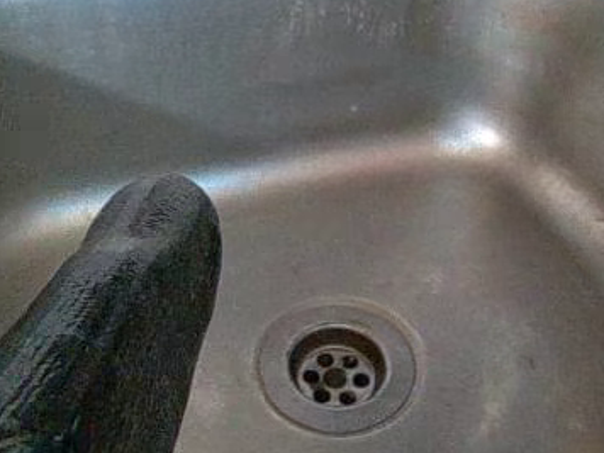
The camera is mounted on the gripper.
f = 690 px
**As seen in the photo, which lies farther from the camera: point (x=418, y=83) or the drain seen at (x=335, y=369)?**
point (x=418, y=83)

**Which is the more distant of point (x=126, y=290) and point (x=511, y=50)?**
point (x=511, y=50)

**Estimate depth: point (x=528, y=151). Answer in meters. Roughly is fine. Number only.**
0.44

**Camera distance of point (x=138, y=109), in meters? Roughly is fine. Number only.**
0.38

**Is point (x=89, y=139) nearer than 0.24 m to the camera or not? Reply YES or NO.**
NO

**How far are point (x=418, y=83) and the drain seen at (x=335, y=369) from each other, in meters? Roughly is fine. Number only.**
0.19

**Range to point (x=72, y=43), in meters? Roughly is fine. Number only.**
0.35

